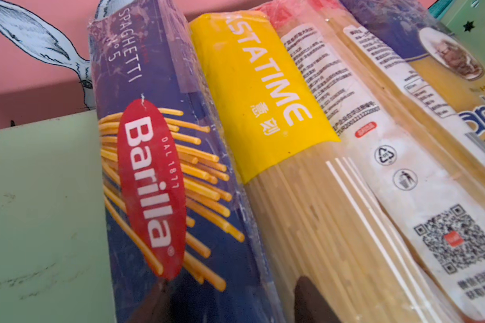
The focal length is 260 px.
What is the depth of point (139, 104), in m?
0.130
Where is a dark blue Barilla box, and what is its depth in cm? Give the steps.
Position in the image: (155, 166)
Opposite edges: (107, 222), (236, 179)
Apparent size = √((236 − 107)² + (222 − 179)²) = 136 px
Physical size ≈ 6.1 cm
Distance = focal length × physical size ÷ apparent size = 260 × 6.1 ÷ 136 = 11.7 cm
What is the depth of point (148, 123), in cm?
12.4
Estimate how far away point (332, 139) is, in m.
0.144
